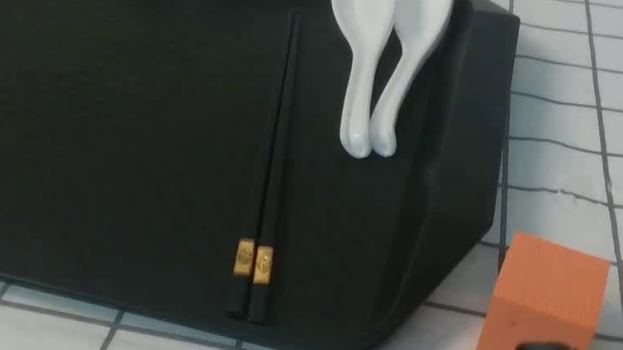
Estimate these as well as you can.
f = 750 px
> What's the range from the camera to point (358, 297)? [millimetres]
About 292 mm
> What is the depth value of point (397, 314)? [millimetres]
About 272 mm
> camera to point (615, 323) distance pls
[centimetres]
About 28.9 cm
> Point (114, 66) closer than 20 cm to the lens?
Nope
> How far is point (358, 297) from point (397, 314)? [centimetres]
About 2.4 cm
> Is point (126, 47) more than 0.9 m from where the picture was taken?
Nope
